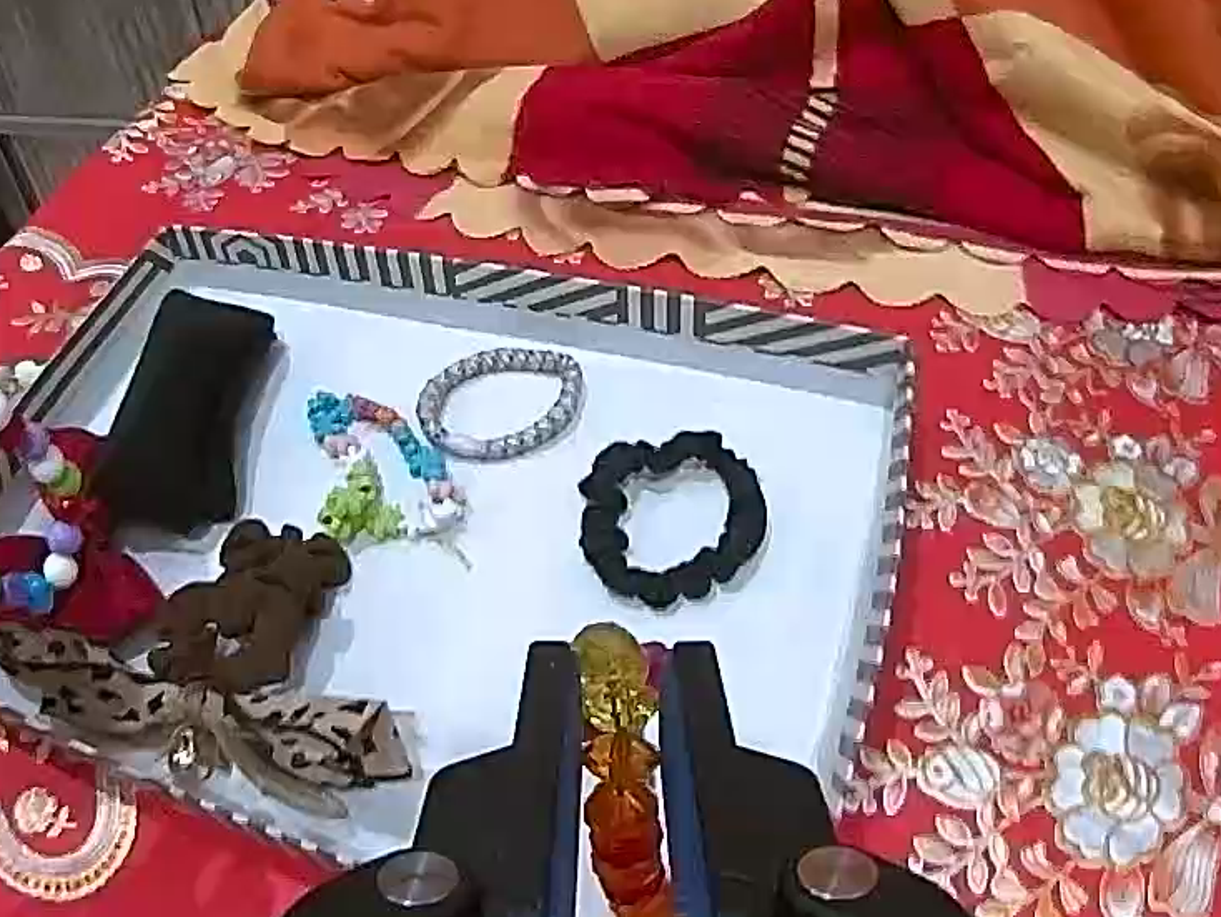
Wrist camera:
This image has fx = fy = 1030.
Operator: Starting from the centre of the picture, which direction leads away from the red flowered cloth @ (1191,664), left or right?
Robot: left
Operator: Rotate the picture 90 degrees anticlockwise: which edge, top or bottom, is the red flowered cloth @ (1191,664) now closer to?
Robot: top
